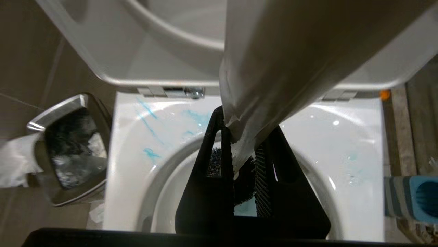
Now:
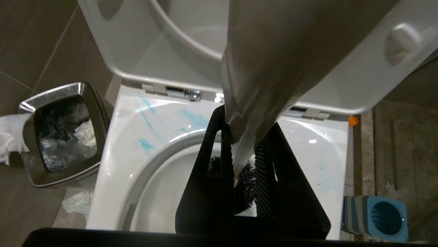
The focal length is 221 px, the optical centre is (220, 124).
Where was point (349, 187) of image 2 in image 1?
[385, 167]
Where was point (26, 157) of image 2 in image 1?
[42, 177]
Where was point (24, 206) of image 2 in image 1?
[52, 222]
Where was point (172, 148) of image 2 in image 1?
[181, 153]
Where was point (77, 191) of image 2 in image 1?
[102, 201]
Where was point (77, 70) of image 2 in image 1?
[79, 81]
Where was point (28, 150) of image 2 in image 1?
[41, 170]
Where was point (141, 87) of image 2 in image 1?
[138, 91]
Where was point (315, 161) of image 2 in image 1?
[344, 149]
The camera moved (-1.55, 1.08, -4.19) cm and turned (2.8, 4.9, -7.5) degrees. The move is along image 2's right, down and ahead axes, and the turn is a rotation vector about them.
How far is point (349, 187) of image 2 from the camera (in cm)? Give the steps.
Match in image 1: (385, 167)
Lens distortion: small
Without the rotation = (385, 167) rotated by (-2.8, -4.9, 7.5) degrees = (352, 195)
Parallax in y = 195 − 187 = 8 px, too small to triangulate
Depth ≈ 74.0 cm
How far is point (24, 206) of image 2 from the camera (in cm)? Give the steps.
Match in image 1: (52, 222)
Lens distortion: small
Without the rotation = (52, 222) rotated by (-2.8, -4.9, 7.5) degrees = (2, 217)
Parallax in x = 2 − 24 = -22 px
Pixels from centre = 2 − 220 = -218 px
Depth = (focal length × move right − pixels from centre × move ahead) / parallax = (221 × (-1.55) − (-218) × (-4.19)) / (-22) = (-342.55 − 913.42) / (-22) = -1255.97 / (-22) = 57.1 cm
